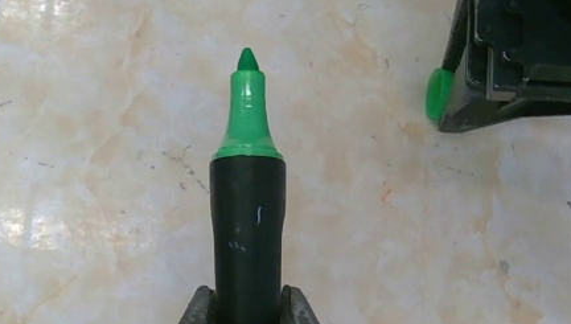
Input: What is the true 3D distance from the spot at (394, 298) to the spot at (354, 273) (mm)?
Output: 24 mm
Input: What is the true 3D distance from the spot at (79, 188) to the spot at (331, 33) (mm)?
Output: 149 mm
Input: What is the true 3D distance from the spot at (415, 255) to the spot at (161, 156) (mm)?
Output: 134 mm
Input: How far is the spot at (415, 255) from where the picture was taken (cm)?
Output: 28.7 cm
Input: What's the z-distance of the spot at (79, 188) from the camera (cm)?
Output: 25.2 cm
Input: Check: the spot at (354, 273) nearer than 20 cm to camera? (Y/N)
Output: N
